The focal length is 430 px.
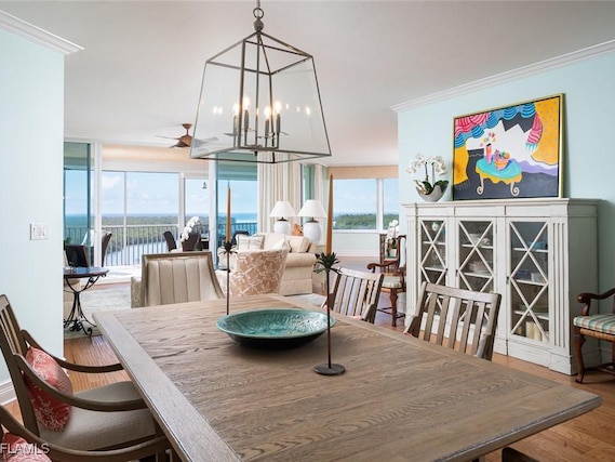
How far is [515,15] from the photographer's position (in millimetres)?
2752

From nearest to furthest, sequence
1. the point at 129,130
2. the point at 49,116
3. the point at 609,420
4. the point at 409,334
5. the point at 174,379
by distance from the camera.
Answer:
the point at 174,379, the point at 409,334, the point at 609,420, the point at 49,116, the point at 129,130

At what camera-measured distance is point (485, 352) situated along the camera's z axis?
5.23 feet

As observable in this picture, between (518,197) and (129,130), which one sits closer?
(518,197)

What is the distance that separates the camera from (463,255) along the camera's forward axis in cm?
404

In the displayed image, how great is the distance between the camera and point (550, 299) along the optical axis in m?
3.33

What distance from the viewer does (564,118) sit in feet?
11.6

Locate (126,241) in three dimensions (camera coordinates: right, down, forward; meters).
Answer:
(-4.10, 0.25, 10.00)

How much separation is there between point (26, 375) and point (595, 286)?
3777 millimetres

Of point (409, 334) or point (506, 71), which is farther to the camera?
point (506, 71)

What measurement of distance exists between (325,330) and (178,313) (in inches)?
35.0

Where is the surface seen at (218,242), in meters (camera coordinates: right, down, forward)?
(-1.68, 0.23, 8.28)

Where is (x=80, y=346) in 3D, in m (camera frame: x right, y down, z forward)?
(-2.11, 1.08, 4.11)

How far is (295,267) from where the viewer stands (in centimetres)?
634

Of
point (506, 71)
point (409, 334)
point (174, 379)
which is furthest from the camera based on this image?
point (506, 71)

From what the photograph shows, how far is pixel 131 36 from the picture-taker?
3191 mm

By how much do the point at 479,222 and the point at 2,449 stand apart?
368 cm

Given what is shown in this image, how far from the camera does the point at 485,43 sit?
3.21 meters

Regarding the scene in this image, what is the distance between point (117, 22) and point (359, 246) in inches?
354

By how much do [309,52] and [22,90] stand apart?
204cm

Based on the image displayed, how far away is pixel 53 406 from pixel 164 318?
0.63 metres

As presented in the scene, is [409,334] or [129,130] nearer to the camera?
[409,334]

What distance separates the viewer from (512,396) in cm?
115
